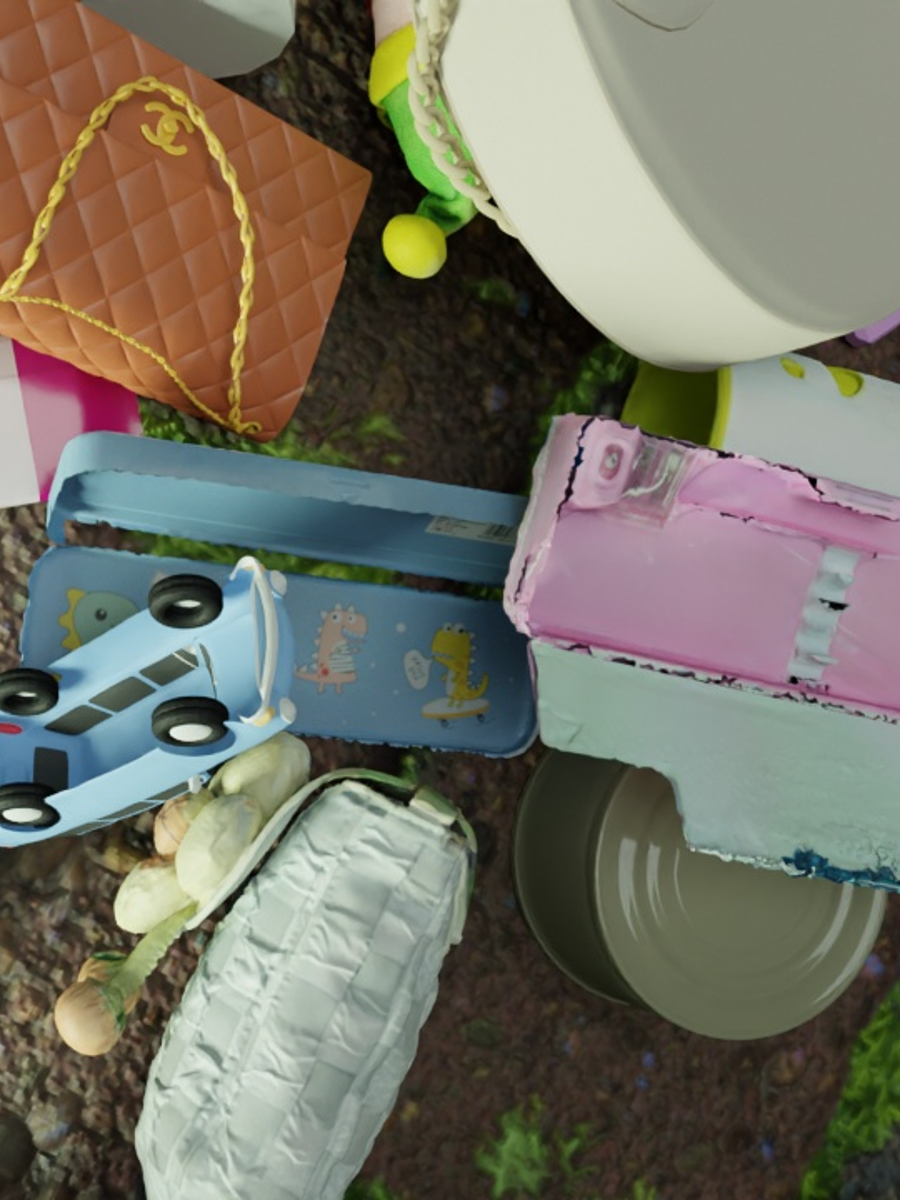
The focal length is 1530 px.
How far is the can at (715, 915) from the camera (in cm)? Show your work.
Edges: (518, 804), (855, 979)
Actual size ≈ 14.9 cm
Size in pixels = √((855 - 518)² + (979 - 804)²) = 380 px
Depth = focal length · actual size / size in pixels = 1530 · 14.9 / 380 = 60.0 cm
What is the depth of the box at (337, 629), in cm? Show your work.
Edges: (27, 586), (531, 665)
Actual size ≈ 19.3 cm
Size in pixels = √((531 - 27)² + (665 - 586)²) = 510 px
Depth = focal length · actual size / size in pixels = 1530 · 19.3 / 510 = 57.9 cm
